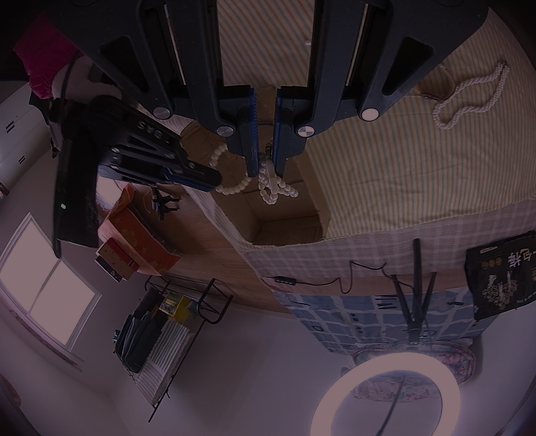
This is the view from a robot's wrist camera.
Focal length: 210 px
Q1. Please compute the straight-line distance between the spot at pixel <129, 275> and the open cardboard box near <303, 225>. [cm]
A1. 184.9cm.

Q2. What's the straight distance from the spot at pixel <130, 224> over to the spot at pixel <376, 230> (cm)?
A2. 161.9cm.

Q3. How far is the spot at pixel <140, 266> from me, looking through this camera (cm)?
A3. 162.8cm.

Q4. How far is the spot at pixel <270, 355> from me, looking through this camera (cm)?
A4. 154.8cm.

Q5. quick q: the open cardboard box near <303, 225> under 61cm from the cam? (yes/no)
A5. Yes.

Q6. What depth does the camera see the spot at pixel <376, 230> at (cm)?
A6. 34.6cm.

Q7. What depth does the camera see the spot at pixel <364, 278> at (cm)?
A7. 47.0cm.

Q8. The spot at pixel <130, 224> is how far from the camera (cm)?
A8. 135.6cm.

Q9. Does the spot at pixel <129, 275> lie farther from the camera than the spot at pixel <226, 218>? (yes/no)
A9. Yes.

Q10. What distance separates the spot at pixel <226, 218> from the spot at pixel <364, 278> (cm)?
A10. 37.8cm.

